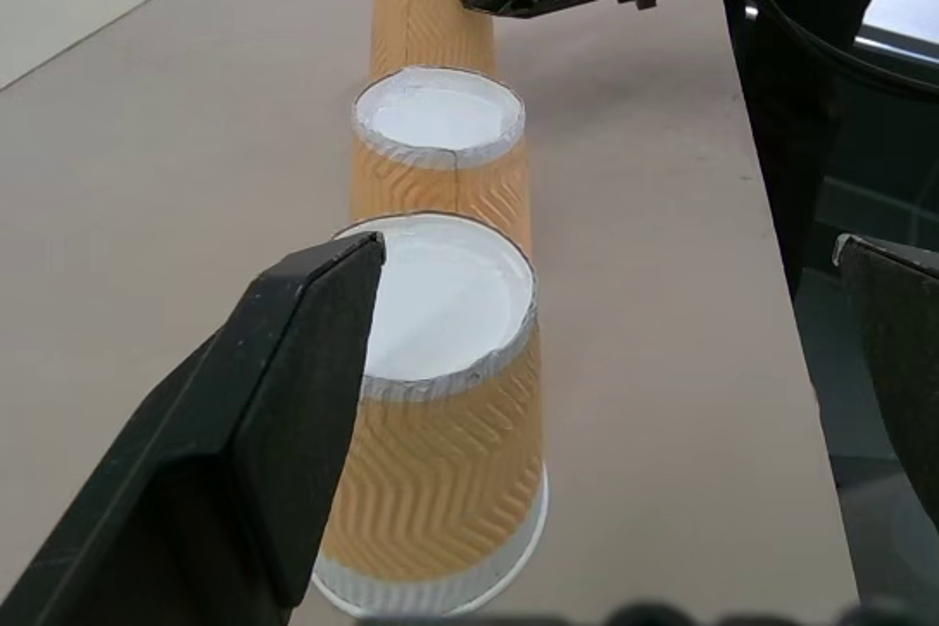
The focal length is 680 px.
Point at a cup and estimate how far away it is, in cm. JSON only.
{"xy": [439, 142], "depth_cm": 19.6}
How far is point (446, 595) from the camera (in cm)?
16.6
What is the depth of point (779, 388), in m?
0.24
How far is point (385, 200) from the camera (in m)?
0.20
